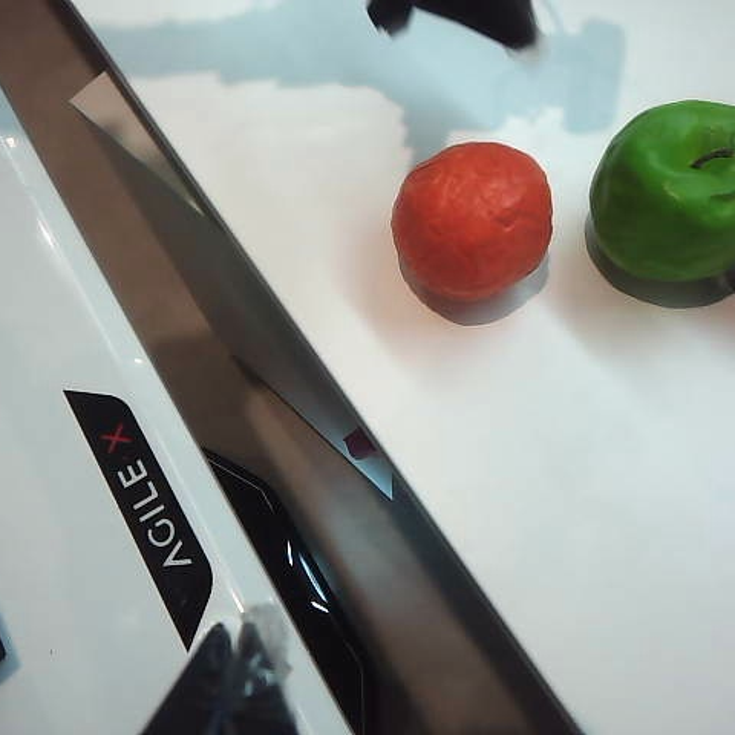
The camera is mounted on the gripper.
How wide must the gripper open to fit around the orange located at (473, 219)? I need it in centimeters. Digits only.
6.9
